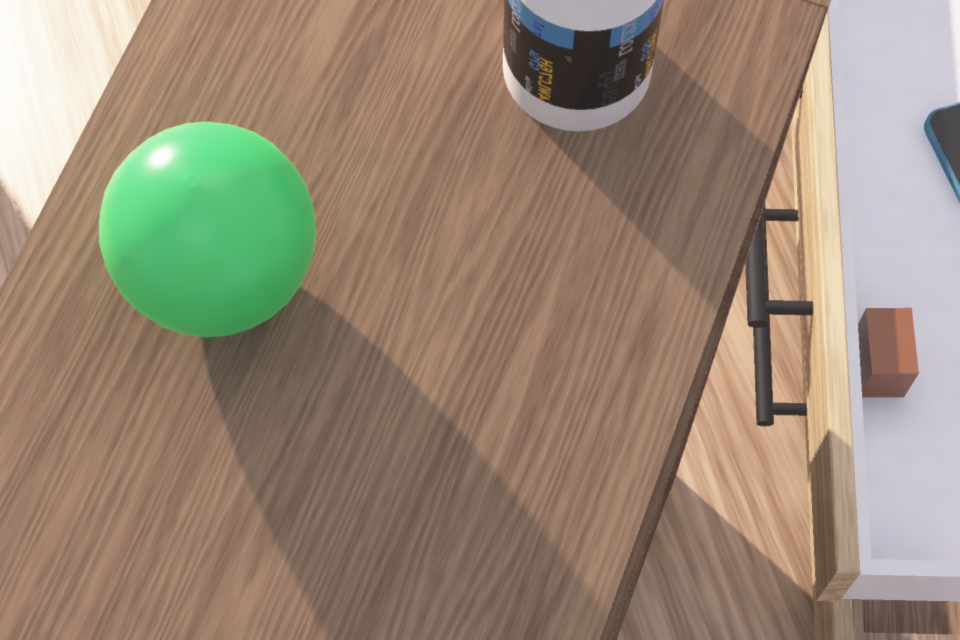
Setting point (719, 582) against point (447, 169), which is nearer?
point (447, 169)

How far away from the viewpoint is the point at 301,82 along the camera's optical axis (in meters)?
0.63

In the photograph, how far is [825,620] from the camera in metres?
1.09

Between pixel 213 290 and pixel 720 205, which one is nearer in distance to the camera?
pixel 213 290

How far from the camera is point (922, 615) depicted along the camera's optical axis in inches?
44.28

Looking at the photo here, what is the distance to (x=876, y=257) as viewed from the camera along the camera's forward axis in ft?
3.41

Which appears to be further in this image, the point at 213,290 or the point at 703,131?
the point at 703,131

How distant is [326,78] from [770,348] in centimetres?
58.3

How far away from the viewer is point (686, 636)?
1.14 meters

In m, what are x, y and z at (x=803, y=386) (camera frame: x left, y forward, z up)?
(-0.208, 1.182, -0.043)

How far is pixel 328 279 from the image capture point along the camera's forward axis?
60.6 cm

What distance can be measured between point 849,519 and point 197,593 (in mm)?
447

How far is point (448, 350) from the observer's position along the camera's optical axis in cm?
59.6

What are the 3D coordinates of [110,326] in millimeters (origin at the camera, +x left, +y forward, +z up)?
(120, 600, -2)

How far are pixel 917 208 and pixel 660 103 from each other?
1.508 ft

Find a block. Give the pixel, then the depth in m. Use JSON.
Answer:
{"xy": [887, 352], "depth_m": 0.977}

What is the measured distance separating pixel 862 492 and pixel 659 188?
1.213 feet

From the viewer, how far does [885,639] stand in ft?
3.52
